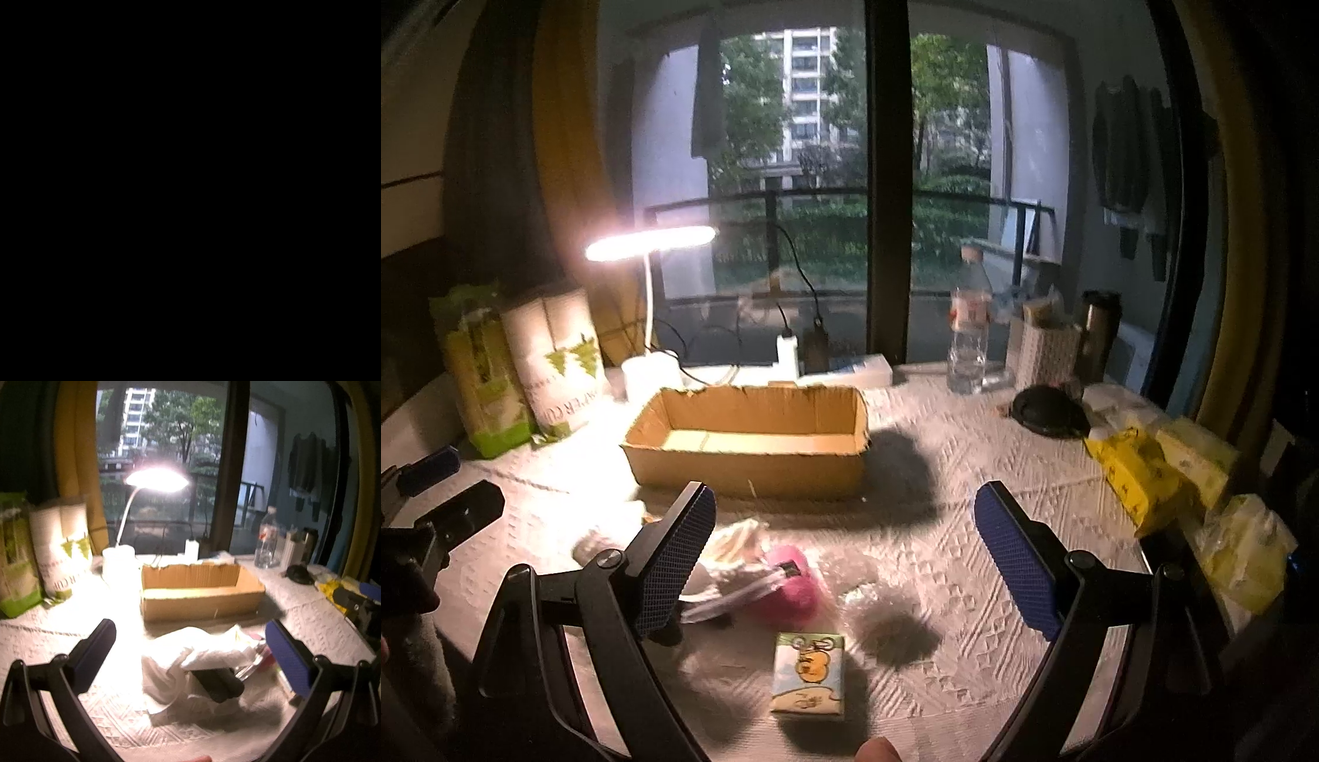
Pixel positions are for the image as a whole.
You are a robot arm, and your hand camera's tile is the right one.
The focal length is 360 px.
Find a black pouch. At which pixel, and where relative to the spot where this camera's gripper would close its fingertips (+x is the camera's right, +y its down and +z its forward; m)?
(1050, 414), offset (0.268, 0.004, 0.287)

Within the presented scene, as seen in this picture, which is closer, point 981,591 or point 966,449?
point 981,591

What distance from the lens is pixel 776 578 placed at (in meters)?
0.22

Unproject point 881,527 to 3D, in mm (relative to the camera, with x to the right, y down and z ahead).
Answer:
(34, 136, 319)

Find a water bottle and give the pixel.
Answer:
[967,328]

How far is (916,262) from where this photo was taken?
0.69m

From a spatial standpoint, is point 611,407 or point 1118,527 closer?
point 1118,527

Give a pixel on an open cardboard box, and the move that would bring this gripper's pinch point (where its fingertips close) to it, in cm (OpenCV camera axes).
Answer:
(747,440), offset (-12.3, 3.5, 31.0)

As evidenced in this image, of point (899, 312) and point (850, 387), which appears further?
point (899, 312)

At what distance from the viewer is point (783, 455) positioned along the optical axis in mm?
316

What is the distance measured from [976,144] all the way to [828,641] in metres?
0.86

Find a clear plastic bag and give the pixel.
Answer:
(885, 602)

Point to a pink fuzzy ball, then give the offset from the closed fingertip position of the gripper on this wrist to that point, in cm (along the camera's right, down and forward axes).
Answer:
(785,586), offset (-4.3, 11.1, 10.0)

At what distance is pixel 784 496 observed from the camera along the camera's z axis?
352 mm

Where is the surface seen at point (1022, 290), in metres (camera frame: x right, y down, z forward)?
(0.294, -0.154, 0.535)

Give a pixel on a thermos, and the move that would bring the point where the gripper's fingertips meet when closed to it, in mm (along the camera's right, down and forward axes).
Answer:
(1099, 331), offset (422, -121, 357)

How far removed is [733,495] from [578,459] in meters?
0.24

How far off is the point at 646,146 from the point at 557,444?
21.93 inches

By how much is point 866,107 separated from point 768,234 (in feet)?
1.03

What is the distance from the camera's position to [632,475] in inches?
14.46

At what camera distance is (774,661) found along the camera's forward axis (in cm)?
19.8

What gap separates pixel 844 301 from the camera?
27.24 inches

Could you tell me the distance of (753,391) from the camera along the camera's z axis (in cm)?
43.2
